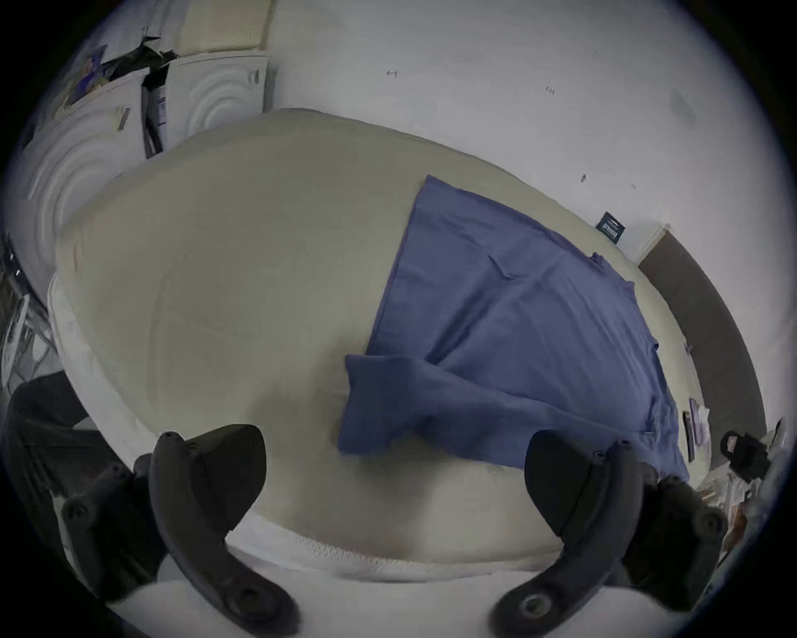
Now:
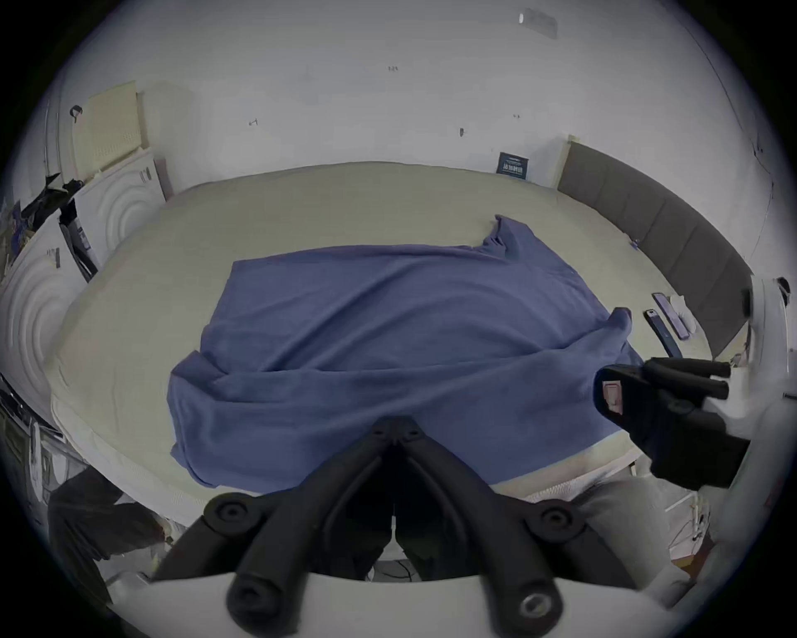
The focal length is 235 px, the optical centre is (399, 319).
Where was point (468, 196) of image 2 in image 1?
[588, 248]
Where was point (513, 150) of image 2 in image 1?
[617, 215]
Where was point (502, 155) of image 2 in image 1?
[606, 214]
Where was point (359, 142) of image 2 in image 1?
[489, 142]
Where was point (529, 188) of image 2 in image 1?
[620, 255]
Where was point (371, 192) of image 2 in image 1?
[513, 202]
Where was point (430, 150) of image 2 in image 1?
[549, 180]
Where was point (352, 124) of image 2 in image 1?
[489, 122]
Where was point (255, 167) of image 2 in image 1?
[373, 118]
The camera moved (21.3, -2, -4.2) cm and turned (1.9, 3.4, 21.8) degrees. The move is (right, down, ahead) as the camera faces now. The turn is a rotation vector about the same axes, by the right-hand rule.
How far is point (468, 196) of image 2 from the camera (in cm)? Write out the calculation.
Match in image 1: (588, 248)
Lens distortion: too large to triangulate
Depth ≈ 62.3 cm
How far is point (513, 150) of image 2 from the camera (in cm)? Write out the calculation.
Match in image 1: (617, 215)
Lens distortion: too large to triangulate
Depth ≈ 90.8 cm
